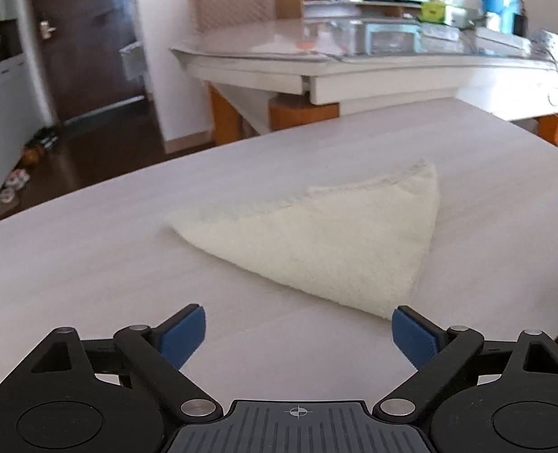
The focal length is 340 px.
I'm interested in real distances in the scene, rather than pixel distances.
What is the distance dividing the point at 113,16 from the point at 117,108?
0.937 meters

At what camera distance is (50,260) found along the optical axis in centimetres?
27.4

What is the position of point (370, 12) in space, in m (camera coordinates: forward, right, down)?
(1.663, 0.525, -1.268)

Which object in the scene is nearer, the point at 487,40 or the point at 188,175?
the point at 188,175

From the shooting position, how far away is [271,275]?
0.781ft

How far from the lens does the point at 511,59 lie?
50.6 cm

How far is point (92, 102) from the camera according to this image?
2851 mm

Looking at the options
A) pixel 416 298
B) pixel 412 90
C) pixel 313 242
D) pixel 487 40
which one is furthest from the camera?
pixel 487 40

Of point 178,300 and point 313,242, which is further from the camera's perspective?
point 313,242

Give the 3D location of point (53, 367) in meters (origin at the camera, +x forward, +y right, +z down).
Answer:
(0.071, -0.062, 0.038)

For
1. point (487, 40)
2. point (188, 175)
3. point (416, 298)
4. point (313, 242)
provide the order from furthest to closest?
1. point (487, 40)
2. point (188, 175)
3. point (313, 242)
4. point (416, 298)

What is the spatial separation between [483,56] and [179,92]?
1647mm

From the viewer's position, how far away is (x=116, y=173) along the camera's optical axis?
1839 mm

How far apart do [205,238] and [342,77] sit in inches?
11.68

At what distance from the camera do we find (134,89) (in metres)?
2.917

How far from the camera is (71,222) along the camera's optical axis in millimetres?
321

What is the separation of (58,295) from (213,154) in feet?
0.814

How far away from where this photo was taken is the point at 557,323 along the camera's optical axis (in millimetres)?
169

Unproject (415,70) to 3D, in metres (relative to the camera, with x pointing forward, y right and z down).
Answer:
(0.454, 0.208, -0.243)

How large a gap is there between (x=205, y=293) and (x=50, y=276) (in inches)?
6.33

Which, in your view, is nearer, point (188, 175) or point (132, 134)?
point (188, 175)

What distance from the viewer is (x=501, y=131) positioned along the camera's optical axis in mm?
412

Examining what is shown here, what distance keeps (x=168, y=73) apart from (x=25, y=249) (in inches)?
65.52
